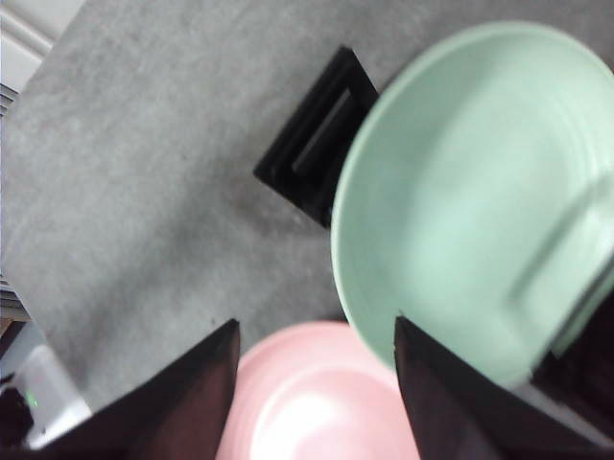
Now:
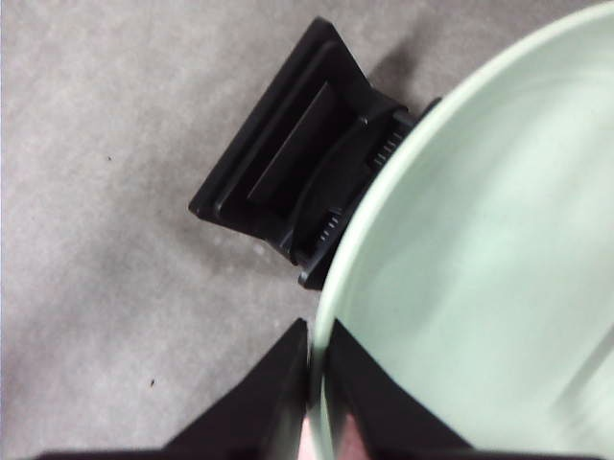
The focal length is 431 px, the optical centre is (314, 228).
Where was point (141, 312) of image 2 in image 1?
[205, 270]
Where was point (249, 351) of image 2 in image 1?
[288, 293]
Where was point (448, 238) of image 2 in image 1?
[420, 167]
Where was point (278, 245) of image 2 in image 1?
[312, 209]
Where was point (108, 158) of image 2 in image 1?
[184, 158]
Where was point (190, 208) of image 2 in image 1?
[254, 173]
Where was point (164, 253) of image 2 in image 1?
[224, 225]
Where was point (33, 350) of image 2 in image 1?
[117, 304]
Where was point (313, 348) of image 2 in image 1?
on the gripper
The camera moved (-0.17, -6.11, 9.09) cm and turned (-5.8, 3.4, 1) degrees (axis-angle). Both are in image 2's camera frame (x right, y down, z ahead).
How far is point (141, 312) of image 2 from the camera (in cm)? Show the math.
Match in image 1: (205, 270)
Lens distortion: small
Without the rotation = (205, 270) rotated by (5.8, -3.4, -1) degrees = (178, 229)
Parallax in y = 229 − 312 = -83 px
Pixels from centre = 229 − 228 = 1 px
Depth = (focal length × move down − pixels from centre × move ahead) / parallax = (431 × (-6.11) − 1 × 9.09) / (-83) = (-2633.41 − 9.09) / (-83) = -2642.5 / (-83) = 31.8 cm
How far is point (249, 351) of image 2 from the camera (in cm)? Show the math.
Match in image 1: (288, 293)
Lens distortion: small
Without the rotation = (288, 293) rotated by (5.8, -3.4, -1) degrees = (263, 250)
Parallax in y = 250 − 351 = -101 px
Pixels from centre = 250 − 228 = 22 px
Depth = (focal length × move down − pixels from centre × move ahead) / parallax = (431 × (-6.11) − 22 × 9.09) / (-101) = (-2633.41 − 199.98) / (-101) = -2833.39 / (-101) = 28.1 cm
